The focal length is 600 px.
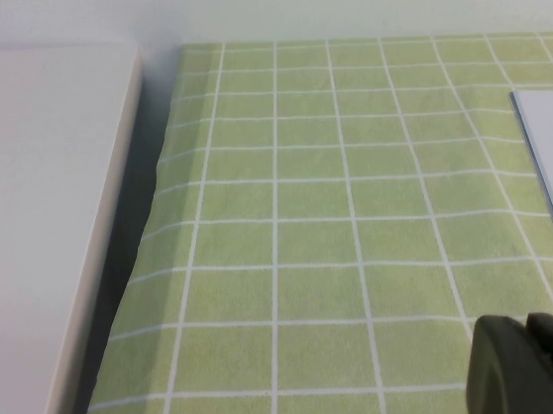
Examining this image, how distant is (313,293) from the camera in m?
0.35

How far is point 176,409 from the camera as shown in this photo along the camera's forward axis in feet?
0.98

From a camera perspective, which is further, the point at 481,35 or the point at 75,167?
the point at 481,35

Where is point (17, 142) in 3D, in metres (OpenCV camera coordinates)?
(-0.209, -0.052, 0.489)

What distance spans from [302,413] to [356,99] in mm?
305

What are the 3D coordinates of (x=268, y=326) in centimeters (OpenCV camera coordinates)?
(-0.5, 6.7, 33.5)

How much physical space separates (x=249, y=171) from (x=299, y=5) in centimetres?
23.1

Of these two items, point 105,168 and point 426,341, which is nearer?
point 426,341

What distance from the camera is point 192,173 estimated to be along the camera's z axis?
0.45m

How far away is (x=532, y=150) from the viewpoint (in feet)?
1.49

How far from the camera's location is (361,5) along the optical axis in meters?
0.59

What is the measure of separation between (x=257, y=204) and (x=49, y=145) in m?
0.19

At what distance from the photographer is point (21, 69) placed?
586 millimetres

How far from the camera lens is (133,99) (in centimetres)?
56.3

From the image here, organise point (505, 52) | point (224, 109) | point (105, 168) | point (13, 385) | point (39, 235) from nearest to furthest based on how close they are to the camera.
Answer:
point (13, 385) → point (39, 235) → point (105, 168) → point (224, 109) → point (505, 52)

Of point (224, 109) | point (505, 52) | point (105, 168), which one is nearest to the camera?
point (105, 168)

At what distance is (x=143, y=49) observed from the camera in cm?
62.4

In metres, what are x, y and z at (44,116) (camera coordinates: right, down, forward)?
(-0.198, -0.078, 0.517)

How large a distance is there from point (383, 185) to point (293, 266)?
10.1 cm

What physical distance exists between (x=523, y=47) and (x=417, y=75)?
4.84 inches

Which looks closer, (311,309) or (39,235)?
(311,309)

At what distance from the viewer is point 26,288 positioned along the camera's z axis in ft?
1.20

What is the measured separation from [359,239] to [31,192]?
23.8 centimetres
